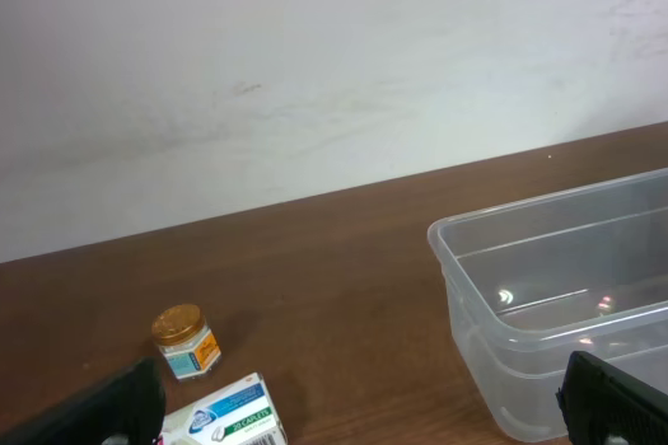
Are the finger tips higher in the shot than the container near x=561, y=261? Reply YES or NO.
NO
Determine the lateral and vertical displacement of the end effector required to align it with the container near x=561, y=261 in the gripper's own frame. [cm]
15.8 centimeters to the right; 9.8 centimeters down
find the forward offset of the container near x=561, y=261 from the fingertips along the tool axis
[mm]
about 219 millimeters
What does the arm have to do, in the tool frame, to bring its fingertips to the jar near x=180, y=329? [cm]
14.3 centimeters to the left; 13.5 centimeters down; 17.8 centimeters forward
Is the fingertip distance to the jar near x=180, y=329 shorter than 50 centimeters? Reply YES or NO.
YES
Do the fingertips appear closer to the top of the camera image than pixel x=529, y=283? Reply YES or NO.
NO
